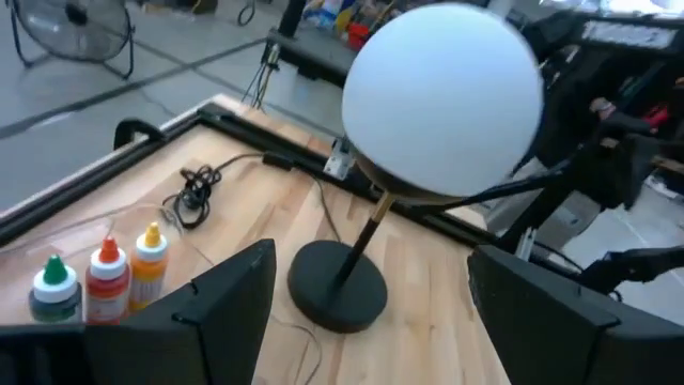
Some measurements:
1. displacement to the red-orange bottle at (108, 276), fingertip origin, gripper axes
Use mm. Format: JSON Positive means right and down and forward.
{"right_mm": -223, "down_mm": 118, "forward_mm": 168}
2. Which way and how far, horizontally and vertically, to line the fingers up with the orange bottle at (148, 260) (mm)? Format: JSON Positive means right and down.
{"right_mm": -205, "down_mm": 120}
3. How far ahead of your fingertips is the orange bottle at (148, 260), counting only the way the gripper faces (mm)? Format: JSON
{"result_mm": 200}
